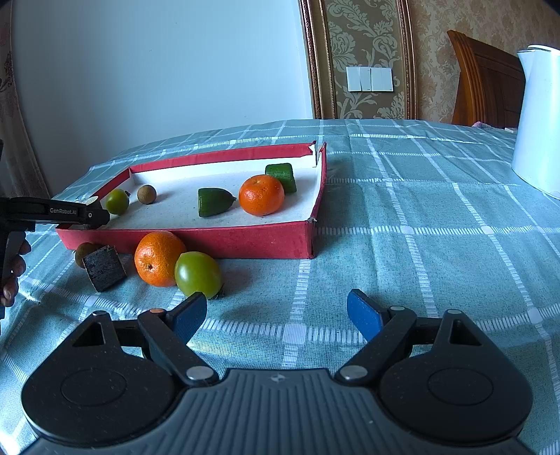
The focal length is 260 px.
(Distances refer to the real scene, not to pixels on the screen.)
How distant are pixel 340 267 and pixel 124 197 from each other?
28.4 centimetres

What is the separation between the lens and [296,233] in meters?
0.19

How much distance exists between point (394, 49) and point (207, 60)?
2.127ft

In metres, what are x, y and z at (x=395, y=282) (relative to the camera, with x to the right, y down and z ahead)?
(0.081, 0.034, 0.166)

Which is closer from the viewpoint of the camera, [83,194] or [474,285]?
[474,285]

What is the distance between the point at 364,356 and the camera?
6.2 cm

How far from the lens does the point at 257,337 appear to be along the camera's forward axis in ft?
0.48

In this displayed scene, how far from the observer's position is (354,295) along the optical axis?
0.12 meters

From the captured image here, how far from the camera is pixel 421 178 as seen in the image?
29.0 centimetres

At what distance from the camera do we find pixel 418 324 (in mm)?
80

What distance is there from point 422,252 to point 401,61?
87.1cm

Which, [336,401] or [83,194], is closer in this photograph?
[336,401]

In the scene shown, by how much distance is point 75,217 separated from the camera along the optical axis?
19.1cm

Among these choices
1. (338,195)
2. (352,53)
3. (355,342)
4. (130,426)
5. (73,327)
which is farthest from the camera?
(352,53)

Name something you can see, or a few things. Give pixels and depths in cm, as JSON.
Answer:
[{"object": "dark block", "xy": [104, 268], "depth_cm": 18.6}, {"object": "cloth", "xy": [420, 210], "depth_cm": 23.4}]

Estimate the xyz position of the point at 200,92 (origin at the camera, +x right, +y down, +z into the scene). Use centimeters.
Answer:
(-26.9, -49.0, 78.9)

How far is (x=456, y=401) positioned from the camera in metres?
0.04

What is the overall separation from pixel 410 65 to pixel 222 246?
94.8cm
